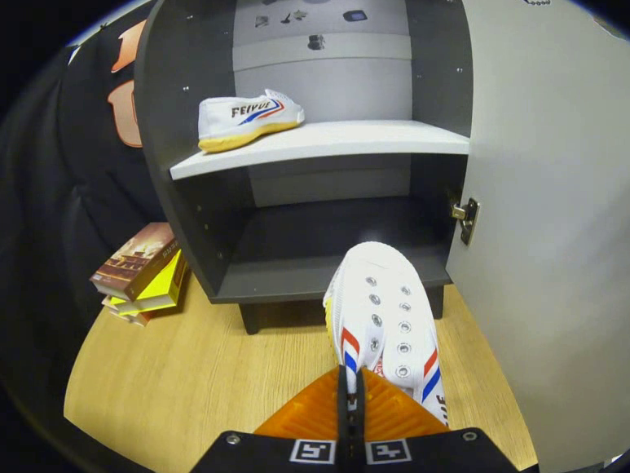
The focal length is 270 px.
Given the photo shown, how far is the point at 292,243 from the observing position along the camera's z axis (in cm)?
45.4

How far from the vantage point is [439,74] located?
289 millimetres

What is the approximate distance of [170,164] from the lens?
0.270m

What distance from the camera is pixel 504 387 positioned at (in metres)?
0.257

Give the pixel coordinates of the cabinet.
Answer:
[191, 77]

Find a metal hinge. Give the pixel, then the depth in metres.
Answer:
(466, 217), 0.269 metres

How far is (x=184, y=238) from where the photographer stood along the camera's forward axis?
30.5 cm

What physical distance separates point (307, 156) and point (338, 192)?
1.121ft

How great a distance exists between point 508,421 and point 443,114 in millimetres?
520

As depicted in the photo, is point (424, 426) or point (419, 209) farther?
point (419, 209)

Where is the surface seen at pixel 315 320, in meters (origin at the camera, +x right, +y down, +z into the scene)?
(-0.001, 0.166, 0.440)

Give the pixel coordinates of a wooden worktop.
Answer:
(182, 380)

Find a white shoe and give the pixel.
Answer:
(383, 316)

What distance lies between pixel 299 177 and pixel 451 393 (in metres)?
0.534

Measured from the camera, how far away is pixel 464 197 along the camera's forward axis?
0.273m

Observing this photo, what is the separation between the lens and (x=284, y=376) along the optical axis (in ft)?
1.148

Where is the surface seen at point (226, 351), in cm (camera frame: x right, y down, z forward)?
(-16.0, 21.8, 40.1)

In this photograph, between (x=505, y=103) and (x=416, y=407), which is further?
(x=505, y=103)

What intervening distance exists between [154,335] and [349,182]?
0.555m

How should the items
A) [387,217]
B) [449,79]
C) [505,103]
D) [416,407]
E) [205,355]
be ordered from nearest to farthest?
[416,407]
[505,103]
[449,79]
[205,355]
[387,217]

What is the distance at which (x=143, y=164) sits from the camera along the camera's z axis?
68.8 centimetres
